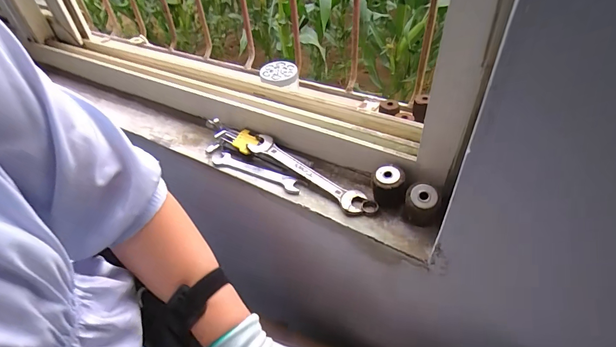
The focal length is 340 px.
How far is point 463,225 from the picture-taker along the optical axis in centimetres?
42.7

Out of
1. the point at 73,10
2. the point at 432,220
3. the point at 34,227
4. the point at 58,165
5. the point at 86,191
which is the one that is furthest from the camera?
the point at 73,10

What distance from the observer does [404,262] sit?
1.270ft

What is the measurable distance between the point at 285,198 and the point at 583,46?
34.9 cm

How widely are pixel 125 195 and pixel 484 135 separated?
14.10 inches

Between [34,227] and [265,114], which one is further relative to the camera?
[265,114]

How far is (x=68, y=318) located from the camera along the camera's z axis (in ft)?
0.761

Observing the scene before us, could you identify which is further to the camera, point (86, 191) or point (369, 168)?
point (369, 168)

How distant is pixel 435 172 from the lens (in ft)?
1.273

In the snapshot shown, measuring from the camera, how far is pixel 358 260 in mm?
478

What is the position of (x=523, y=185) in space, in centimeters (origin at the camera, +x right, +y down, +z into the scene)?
(24.6, 1.4, 38.7)

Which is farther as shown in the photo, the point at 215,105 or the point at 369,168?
the point at 215,105

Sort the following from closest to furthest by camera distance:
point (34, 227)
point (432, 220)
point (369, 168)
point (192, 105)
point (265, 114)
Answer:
point (34, 227), point (432, 220), point (369, 168), point (265, 114), point (192, 105)

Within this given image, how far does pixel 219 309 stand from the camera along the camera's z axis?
359mm

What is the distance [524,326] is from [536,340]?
0.021m

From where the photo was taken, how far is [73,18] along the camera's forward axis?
2.466 ft

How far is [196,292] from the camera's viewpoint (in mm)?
346

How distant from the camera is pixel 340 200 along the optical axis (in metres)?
0.434

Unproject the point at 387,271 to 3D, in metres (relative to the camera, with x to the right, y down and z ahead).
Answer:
(0.110, 0.134, 0.467)

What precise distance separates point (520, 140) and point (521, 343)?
0.902ft

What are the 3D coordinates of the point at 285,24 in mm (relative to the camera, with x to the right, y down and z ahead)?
(-121, -807, 1830)

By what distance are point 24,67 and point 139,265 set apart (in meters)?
0.198

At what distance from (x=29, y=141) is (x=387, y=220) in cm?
34.9
